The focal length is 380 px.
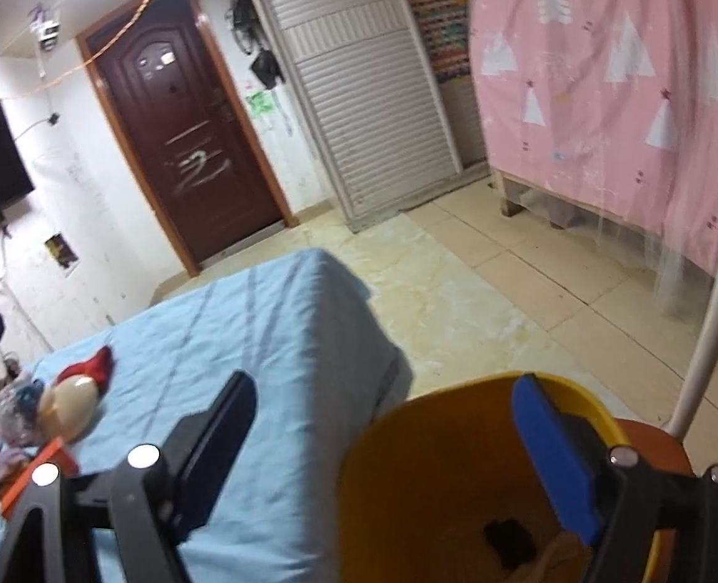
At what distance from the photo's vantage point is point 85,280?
68.31 inches

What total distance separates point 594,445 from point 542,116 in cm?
144.1

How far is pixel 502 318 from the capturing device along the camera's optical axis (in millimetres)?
1251

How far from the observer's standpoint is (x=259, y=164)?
2.47m

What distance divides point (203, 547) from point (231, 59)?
2652 mm

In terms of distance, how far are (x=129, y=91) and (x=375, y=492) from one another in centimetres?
284.0

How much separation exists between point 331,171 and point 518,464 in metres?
1.91

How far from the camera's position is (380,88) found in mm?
1874

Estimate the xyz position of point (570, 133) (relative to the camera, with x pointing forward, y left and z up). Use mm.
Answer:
(1100, -723, 546)

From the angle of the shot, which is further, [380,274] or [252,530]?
[380,274]

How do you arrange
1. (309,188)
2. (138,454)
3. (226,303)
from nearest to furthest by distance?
(138,454)
(226,303)
(309,188)

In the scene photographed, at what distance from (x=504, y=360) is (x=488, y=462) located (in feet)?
2.69

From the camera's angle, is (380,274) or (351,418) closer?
(351,418)

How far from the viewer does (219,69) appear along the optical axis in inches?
82.52

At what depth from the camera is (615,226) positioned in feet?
3.52

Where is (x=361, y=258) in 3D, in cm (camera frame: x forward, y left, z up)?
(195.5, -1.2, 16.8)

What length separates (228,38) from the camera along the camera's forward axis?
2.00m

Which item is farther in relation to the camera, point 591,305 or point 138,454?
point 591,305

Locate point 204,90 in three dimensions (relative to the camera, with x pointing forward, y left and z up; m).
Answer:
(2.237, 1.085, 1.368)

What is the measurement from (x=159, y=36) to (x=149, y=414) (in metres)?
2.80

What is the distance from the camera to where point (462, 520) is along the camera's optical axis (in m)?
0.37

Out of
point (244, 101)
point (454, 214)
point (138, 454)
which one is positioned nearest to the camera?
point (138, 454)

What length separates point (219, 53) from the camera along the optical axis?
6.675 ft
